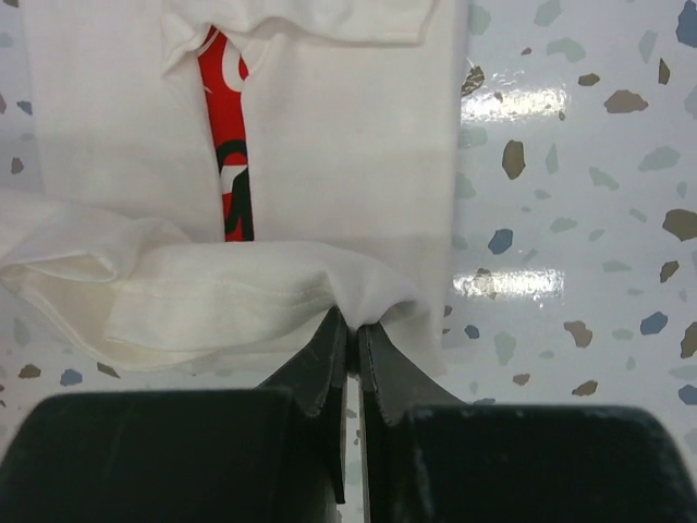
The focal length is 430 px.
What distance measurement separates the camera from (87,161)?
0.261 m

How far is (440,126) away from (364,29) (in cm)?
6.5

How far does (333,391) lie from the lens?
80 millimetres

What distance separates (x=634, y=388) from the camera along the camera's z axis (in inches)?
9.98

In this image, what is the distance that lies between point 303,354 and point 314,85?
0.592ft

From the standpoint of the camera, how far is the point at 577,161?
0.230 m

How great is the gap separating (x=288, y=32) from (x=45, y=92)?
0.155 m

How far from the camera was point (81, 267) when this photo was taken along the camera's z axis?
158 mm

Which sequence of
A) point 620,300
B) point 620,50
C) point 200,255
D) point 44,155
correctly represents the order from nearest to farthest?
point 200,255, point 620,50, point 620,300, point 44,155

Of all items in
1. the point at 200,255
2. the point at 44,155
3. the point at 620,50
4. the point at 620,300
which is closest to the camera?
the point at 200,255

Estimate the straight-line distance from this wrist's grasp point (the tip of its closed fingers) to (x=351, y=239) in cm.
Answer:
10.6

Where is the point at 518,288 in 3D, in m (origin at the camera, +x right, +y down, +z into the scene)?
(0.094, 0.012, 0.249)

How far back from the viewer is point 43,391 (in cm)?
30.6

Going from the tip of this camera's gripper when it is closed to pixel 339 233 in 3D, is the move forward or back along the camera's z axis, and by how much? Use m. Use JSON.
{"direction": "forward", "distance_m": 0.100}

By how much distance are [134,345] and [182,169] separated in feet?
0.429

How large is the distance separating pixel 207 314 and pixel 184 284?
1.4cm

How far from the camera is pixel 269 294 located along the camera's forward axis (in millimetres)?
148

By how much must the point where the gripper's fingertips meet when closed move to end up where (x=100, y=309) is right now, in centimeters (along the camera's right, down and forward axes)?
(-9.8, -0.2, 1.5)

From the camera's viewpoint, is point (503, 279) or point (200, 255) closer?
point (200, 255)

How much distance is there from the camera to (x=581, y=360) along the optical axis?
0.832ft

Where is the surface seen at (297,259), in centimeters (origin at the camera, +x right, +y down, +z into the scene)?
(-2.0, -0.3, 14.4)

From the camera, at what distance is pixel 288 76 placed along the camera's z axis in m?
0.235

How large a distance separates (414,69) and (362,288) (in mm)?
151

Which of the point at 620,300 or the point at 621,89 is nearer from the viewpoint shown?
the point at 621,89

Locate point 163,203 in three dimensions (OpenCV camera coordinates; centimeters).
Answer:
(-11.8, -4.0, 26.0)

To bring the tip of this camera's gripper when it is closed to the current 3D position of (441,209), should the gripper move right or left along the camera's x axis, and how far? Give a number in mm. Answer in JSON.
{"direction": "right", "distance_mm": 49}

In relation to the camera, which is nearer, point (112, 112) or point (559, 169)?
point (559, 169)
